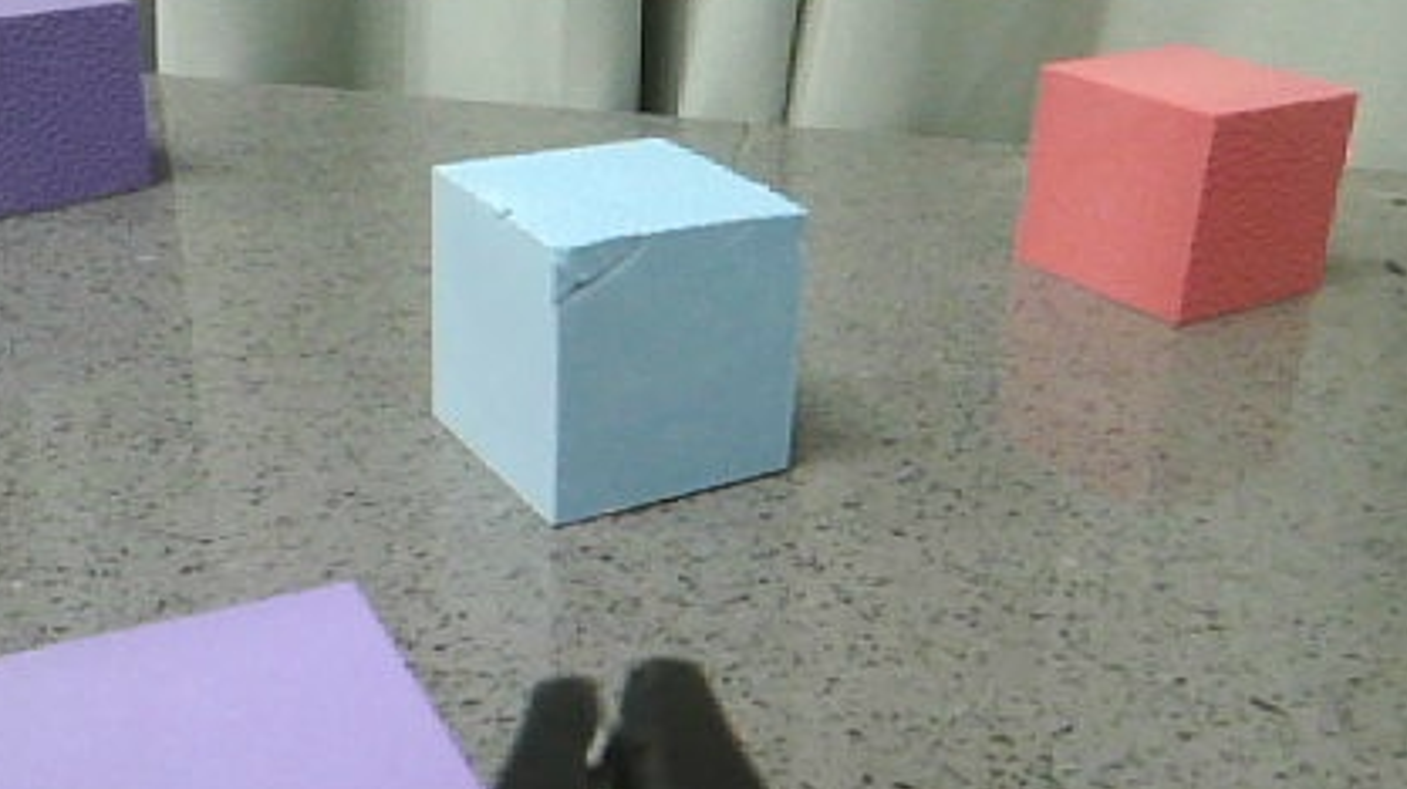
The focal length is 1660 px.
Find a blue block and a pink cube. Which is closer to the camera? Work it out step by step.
Blue block: at (612, 281), depth ≈ 32.7 cm
Pink cube: at (1182, 163), depth ≈ 44.2 cm
Depths: 32.7 < 44.2
Answer: blue block
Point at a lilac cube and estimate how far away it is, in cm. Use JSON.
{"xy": [11, 69], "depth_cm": 48.6}
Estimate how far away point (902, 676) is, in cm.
29.4
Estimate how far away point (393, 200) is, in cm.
52.7
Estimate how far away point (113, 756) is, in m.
0.17
